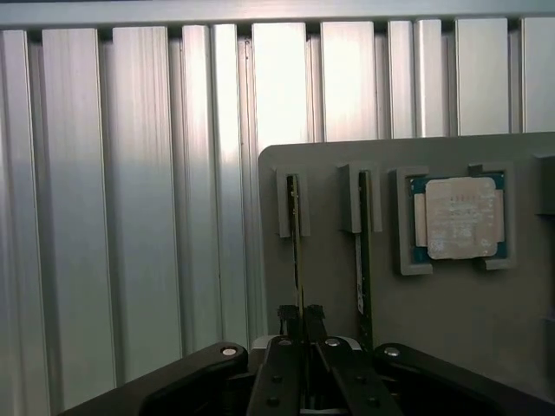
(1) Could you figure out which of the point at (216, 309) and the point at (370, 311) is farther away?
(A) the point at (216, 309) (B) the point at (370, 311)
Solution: A
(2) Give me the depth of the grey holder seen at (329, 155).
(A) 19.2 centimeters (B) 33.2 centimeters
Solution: A
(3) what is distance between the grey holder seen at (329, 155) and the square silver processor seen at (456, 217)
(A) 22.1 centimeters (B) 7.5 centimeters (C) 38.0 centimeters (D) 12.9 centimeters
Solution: B
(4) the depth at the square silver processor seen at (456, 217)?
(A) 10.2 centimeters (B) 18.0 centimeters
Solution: B
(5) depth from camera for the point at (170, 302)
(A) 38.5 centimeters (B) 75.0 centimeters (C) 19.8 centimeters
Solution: C
